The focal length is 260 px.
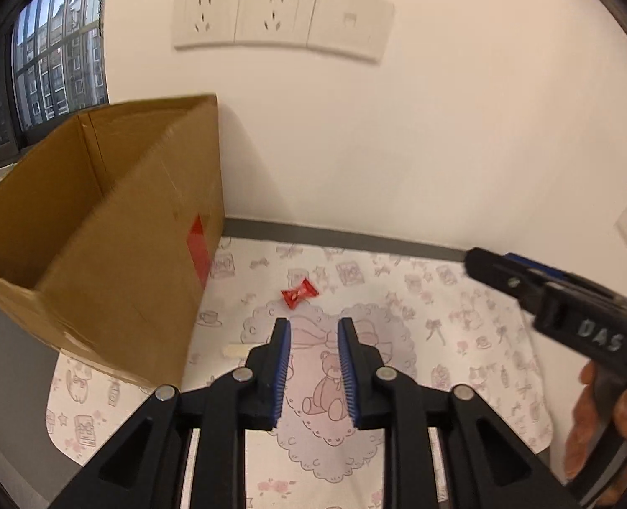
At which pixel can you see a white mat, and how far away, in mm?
(454, 316), 365 mm

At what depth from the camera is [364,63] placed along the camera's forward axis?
0.239 m

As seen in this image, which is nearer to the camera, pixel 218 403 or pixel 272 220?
pixel 218 403

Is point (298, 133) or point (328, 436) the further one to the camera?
point (298, 133)

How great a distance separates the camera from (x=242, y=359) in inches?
11.04

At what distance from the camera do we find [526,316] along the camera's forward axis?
1.258ft

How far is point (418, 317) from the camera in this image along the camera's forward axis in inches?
14.01

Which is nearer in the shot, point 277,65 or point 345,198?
point 277,65

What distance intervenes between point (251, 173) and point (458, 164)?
0.323 metres

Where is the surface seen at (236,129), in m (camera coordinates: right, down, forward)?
(-0.105, -0.172, 0.310)

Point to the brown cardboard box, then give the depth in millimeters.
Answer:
(111, 250), 121 millimeters

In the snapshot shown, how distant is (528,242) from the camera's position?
15.63 inches

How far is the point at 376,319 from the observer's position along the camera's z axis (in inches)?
13.61

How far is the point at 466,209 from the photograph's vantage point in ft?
1.326

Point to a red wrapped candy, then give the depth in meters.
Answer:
(300, 296), 0.339 meters

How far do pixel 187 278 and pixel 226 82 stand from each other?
246mm

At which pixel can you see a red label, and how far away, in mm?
(198, 250), 286 mm

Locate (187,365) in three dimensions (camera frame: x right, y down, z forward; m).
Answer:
(-0.152, 0.133, 0.261)

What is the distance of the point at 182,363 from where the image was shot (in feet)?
0.836

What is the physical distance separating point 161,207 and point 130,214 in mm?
45

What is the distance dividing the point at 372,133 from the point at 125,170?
0.397 meters
